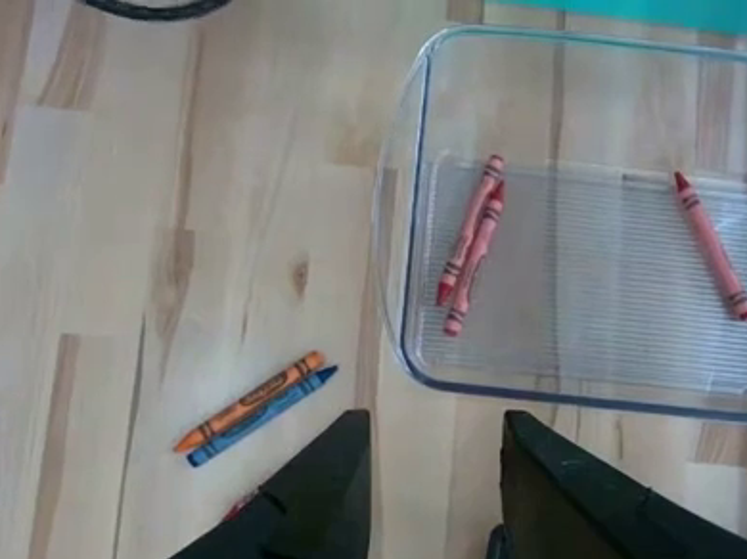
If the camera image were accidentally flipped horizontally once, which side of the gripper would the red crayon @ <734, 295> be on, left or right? left
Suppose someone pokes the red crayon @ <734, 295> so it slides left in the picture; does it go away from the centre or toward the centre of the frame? toward the centre
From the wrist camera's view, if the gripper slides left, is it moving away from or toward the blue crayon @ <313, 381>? toward
